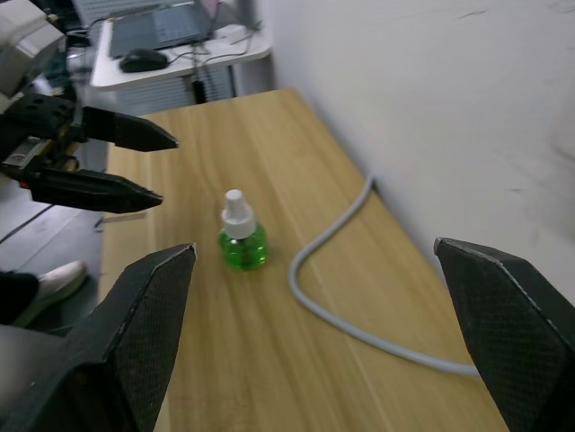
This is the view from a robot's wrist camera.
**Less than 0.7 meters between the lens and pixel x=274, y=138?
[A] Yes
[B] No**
A

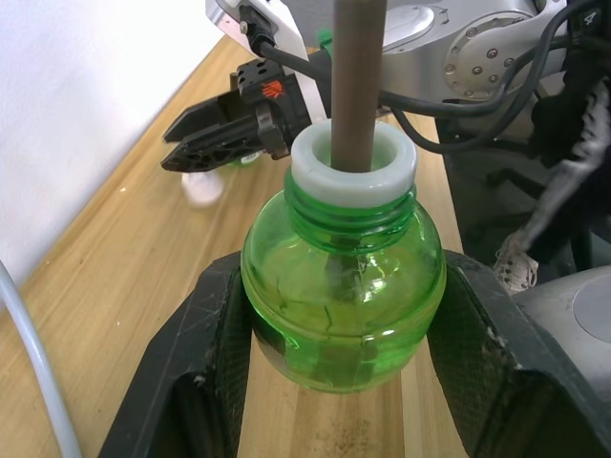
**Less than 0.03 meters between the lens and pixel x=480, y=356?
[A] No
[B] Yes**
A

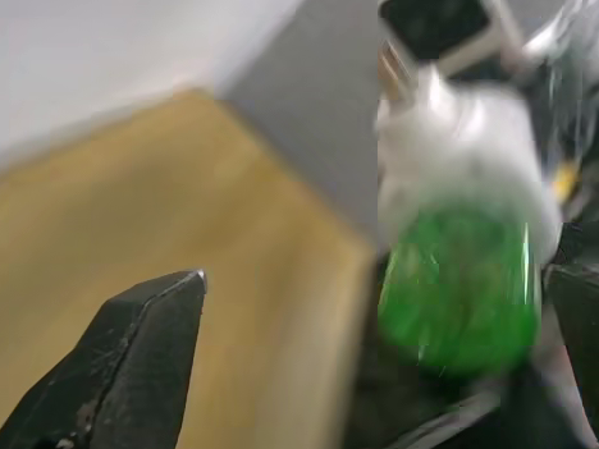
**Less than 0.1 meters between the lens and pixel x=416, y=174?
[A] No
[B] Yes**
A

